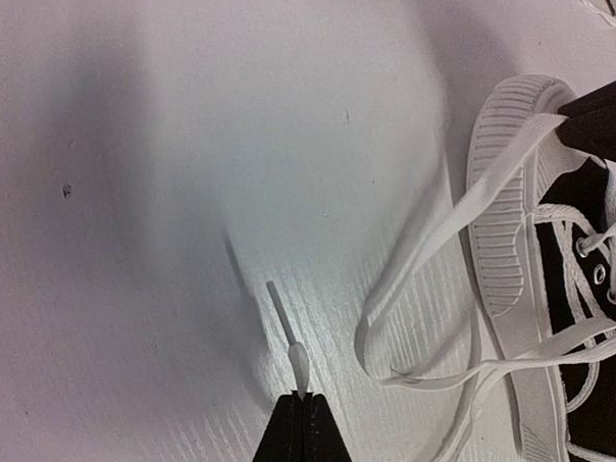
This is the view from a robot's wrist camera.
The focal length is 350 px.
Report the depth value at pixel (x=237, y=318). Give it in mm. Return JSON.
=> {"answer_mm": 120}
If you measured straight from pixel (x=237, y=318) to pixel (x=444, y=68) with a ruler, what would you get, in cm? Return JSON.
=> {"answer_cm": 14.6}
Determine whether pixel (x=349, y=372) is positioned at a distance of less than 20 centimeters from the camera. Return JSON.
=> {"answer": true}
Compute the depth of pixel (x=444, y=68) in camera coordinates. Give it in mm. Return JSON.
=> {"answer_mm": 149}
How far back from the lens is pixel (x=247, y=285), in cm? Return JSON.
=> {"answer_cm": 12.1}
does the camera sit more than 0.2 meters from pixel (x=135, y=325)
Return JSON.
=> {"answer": false}
